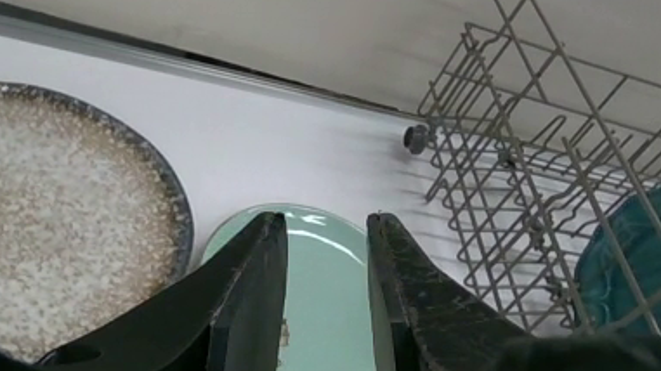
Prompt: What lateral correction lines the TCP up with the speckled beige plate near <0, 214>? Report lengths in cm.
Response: 25.8 cm to the left

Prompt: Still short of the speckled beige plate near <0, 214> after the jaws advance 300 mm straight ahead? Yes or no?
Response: no

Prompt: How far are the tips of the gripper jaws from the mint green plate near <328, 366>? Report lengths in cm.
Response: 41.1 cm

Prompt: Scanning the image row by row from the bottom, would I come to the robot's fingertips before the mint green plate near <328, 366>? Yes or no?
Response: no

